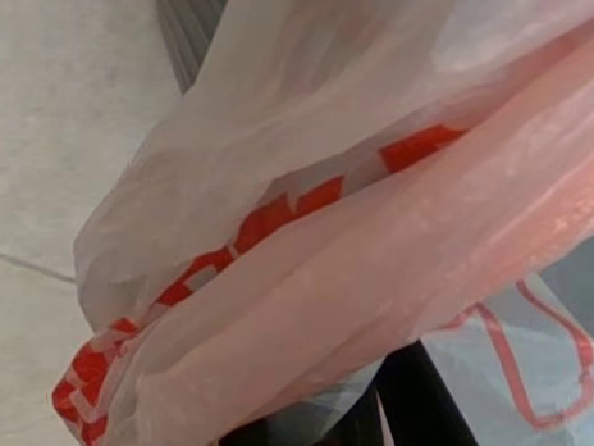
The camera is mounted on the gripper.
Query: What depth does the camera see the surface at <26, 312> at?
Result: 390mm.
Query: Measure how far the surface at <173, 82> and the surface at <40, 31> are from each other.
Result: 60mm.
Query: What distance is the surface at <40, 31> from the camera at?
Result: 341mm.
